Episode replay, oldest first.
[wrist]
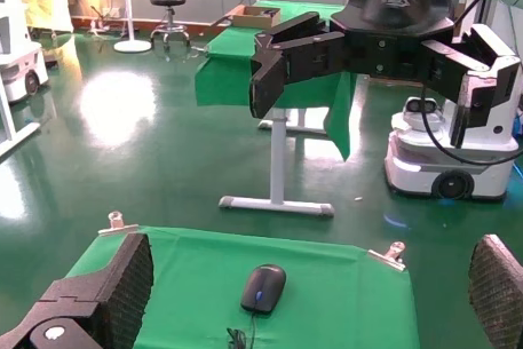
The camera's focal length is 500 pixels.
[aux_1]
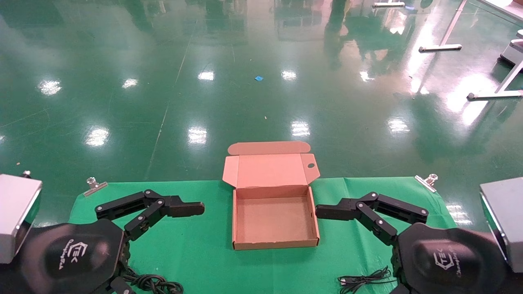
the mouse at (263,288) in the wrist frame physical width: 0.059 metres
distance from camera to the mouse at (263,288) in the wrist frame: 0.794 metres
